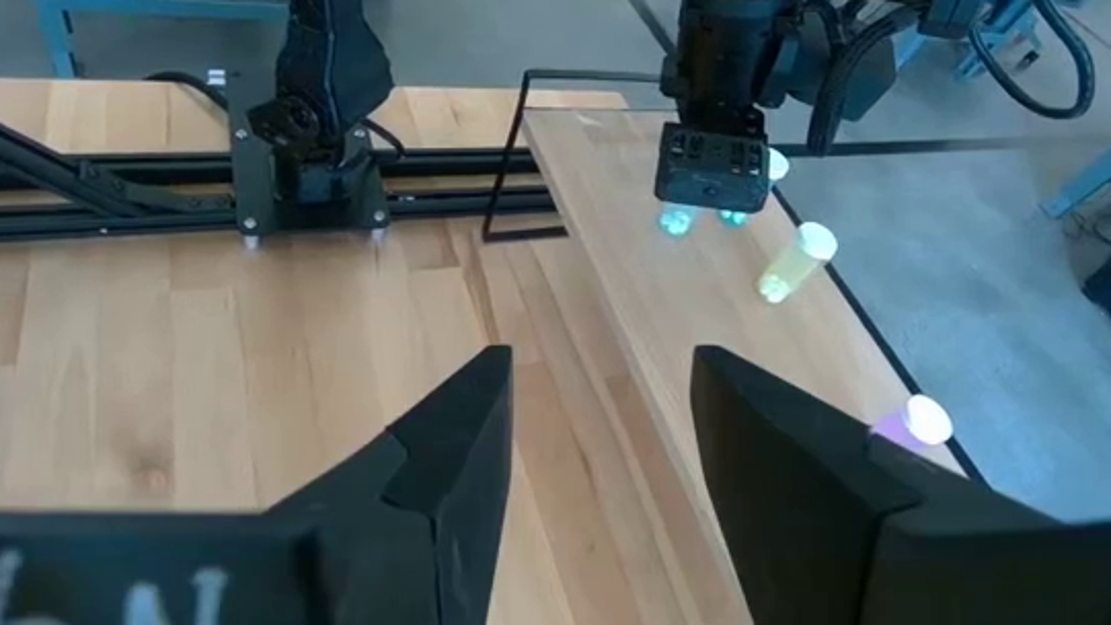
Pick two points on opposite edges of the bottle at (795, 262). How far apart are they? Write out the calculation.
Real span ≈ 6.4 cm
Edge pixels: (763, 295), (827, 231)
Span in the image = √((827 − 763)² + (295 − 231)²) = 91 px
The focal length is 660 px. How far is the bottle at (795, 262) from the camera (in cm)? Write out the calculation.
Depth = focal length × real span / span in the image = 660 × 6.4 / 91 = 46.4 cm
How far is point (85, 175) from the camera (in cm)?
48.0
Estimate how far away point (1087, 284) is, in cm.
252.8
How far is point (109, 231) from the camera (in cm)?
52.0
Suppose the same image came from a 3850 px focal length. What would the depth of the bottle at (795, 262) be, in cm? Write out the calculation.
Depth = focal length × real span / span in the image = 3850 × 6.4 / 91 = 270.8 cm
